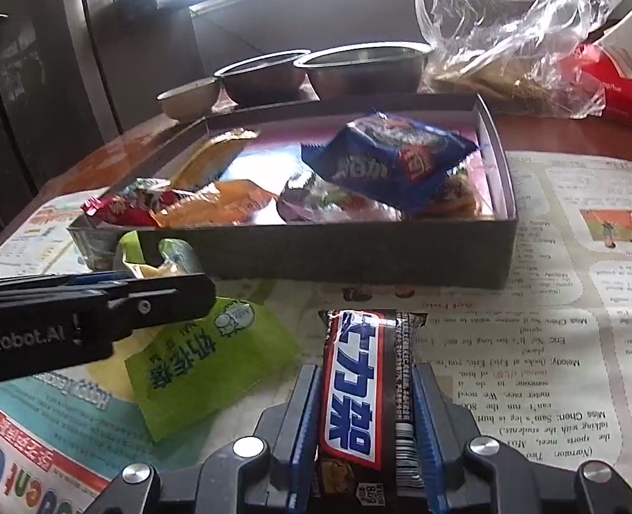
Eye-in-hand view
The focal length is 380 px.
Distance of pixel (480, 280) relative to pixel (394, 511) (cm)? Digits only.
12.4
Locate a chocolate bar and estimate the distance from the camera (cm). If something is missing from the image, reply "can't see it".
(364, 401), 10.2 cm
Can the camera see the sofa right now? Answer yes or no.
No.
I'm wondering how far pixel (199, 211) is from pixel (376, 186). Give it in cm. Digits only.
10.4
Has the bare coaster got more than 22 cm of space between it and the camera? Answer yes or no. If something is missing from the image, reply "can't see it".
can't see it
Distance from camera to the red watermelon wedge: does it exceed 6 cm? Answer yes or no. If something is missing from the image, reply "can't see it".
can't see it
